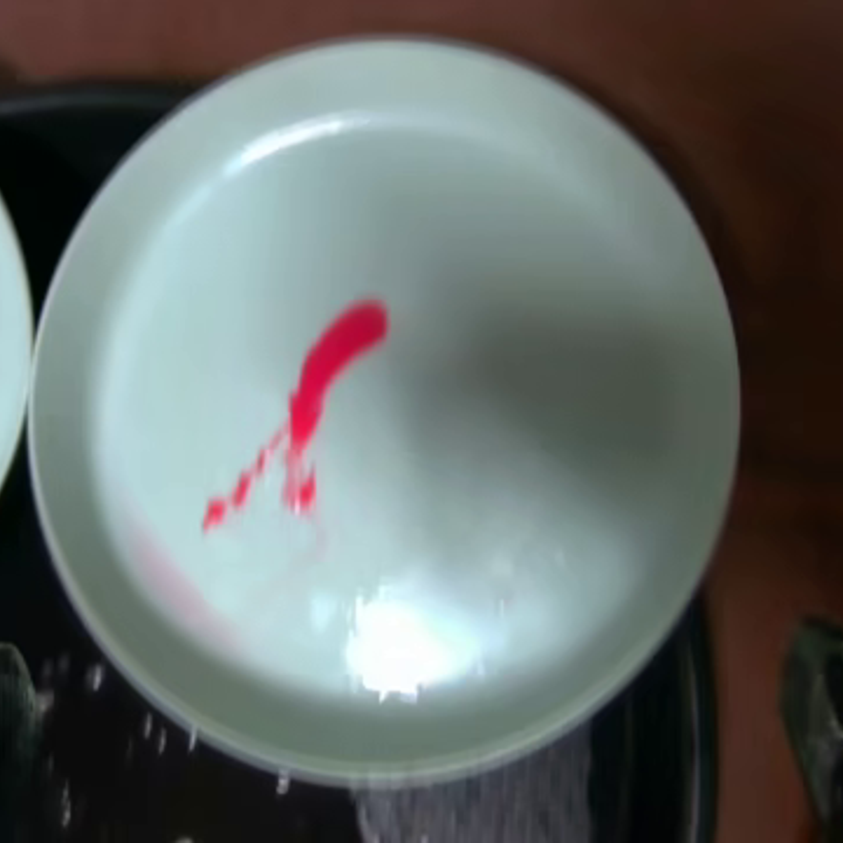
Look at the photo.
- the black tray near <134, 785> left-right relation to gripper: left
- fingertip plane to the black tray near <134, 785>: 7.9 centimeters
